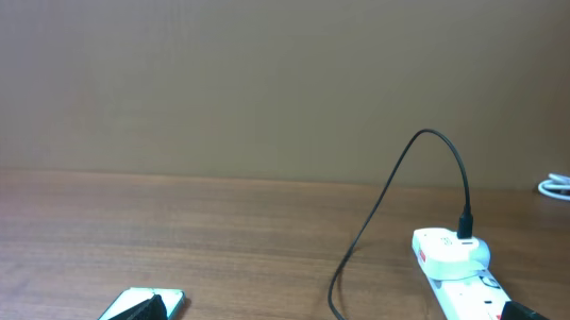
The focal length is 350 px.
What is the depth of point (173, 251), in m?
0.444
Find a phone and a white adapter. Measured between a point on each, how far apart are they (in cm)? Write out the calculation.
Phone: pixel (124, 299), depth: about 35.0 cm
White adapter: pixel (453, 258), depth: about 34.8 cm
Difference across the image: about 33.8 cm
Depth difference = 35.0 - 34.8 = 0.2 cm
Distance = sqrt(difference across the image^2 + depth difference^2) = sqrt(33.8^2 + 0.2^2) = 33.8 cm
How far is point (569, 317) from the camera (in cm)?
34.7
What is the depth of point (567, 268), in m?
0.419
